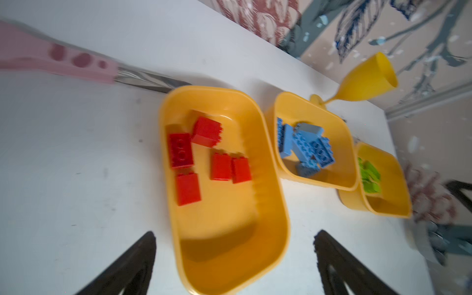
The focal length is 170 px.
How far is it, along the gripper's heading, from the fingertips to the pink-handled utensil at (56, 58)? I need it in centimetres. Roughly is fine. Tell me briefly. The pink-handled utensil at (56, 58): 15 cm.
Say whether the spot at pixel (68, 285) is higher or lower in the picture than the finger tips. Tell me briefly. In the picture, the spot at pixel (68, 285) appears lower than the finger tips.
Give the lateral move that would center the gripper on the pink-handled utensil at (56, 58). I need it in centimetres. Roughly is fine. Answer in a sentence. That's 20 cm to the left.
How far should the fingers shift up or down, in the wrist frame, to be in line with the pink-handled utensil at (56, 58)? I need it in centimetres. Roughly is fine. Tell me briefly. Target offset 8 cm up.
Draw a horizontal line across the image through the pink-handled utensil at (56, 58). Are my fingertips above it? No.
